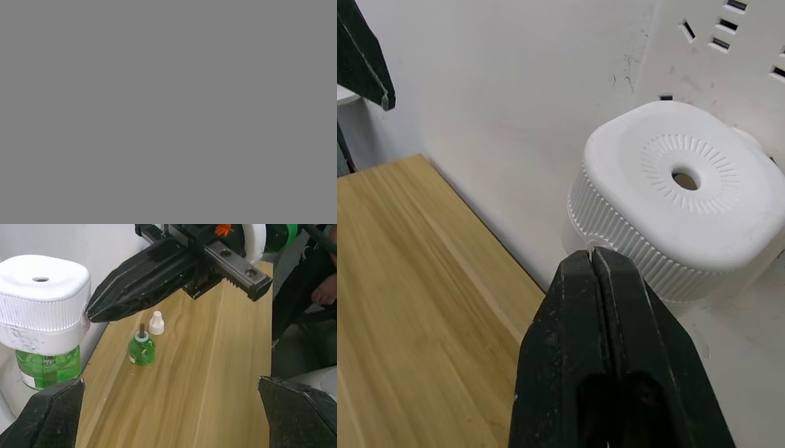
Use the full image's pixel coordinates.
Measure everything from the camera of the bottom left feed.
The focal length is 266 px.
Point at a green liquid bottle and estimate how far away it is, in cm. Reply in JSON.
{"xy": [48, 366], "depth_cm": 16.7}
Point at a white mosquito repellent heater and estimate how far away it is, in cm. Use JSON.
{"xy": [36, 293], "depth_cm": 12.9}
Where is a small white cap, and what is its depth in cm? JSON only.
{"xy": [156, 323], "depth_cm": 43.2}
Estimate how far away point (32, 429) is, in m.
0.064
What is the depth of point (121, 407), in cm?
38.3
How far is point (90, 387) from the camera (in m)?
0.406
